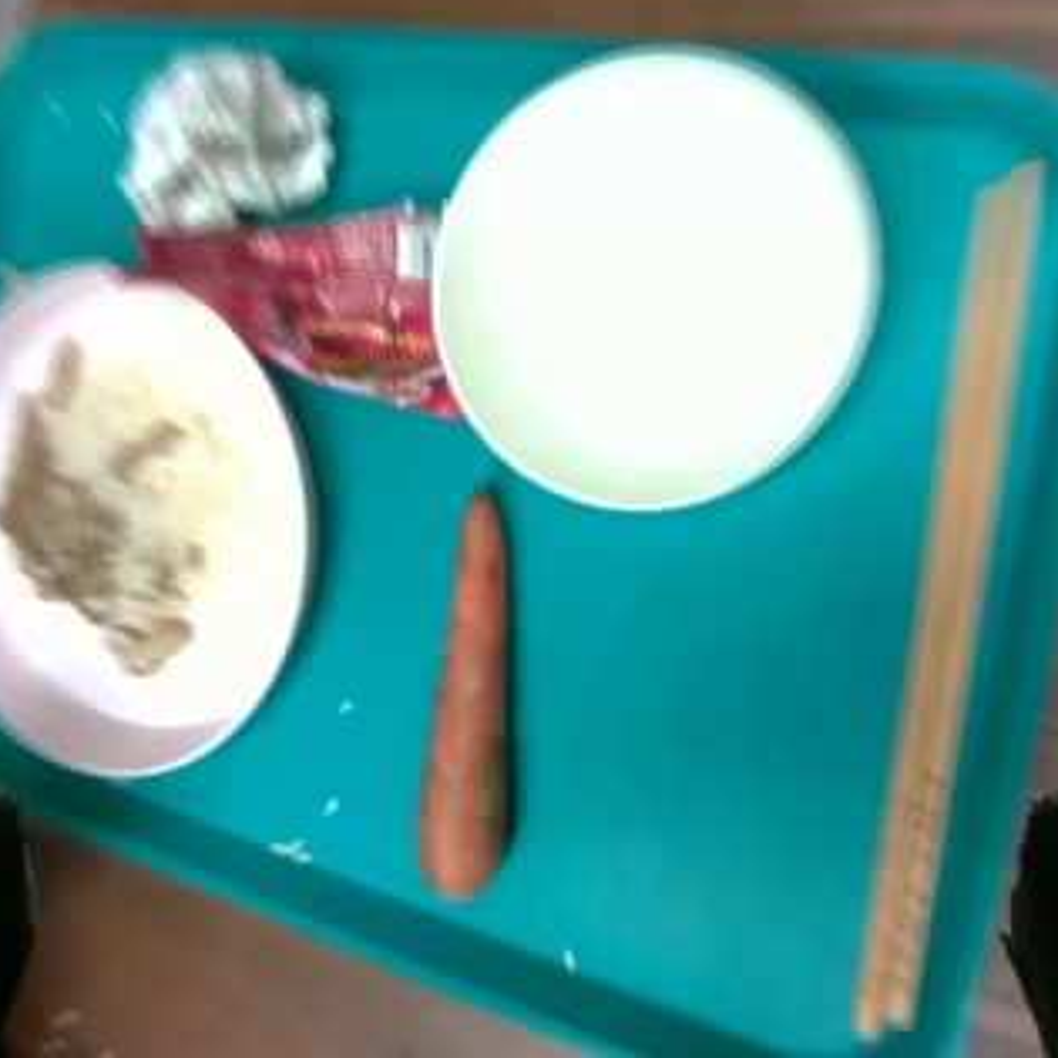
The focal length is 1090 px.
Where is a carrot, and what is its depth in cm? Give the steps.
Location: (465, 827)
Edge pixels: (465, 518), (465, 895)
Apparent span = 895 - 518 = 377 px
Actual span ≈ 11.9 cm
Depth = focal length × actual span / apparent span = 1090 × 11.9 / 377 = 34.4 cm
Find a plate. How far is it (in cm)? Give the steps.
Location: (119, 723)
Edge pixels: (110, 270), (110, 774)
Apparent span = 774 - 270 = 504 px
Actual span ≈ 18.8 cm
Depth = focal length × actual span / apparent span = 1090 × 18.8 / 504 = 40.7 cm
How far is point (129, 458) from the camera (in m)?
0.41
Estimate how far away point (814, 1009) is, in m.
0.32
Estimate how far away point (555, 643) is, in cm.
34.8
